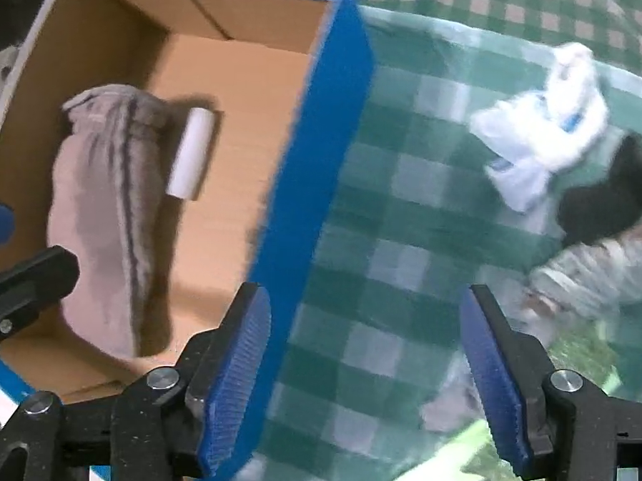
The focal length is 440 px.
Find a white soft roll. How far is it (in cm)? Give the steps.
Location: (189, 165)
Opposite edges: (179, 198), (206, 107)
Size in pixels = √((206 - 179)² + (198 - 107)²) = 95 px
Real size ≈ 7.0 cm
Distance = focal length × real size / size in pixels = 440 × 7.0 / 95 = 32.4 cm
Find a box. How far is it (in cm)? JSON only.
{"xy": [264, 43], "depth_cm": 32.1}
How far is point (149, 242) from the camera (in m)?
0.292
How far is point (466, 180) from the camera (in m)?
0.284
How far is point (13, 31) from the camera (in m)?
0.830
